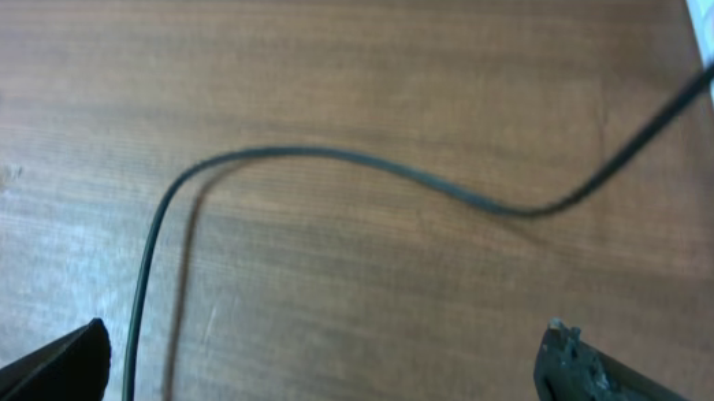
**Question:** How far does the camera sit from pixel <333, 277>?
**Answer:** 18.7 cm

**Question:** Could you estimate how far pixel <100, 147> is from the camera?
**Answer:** 23.0 cm

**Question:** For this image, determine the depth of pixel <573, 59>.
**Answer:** 23.8 cm

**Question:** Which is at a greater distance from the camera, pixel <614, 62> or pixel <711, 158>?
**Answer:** Pixel <614, 62>

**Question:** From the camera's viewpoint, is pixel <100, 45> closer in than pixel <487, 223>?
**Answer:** Nope

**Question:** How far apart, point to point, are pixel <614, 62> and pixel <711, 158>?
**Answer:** 6.5 cm

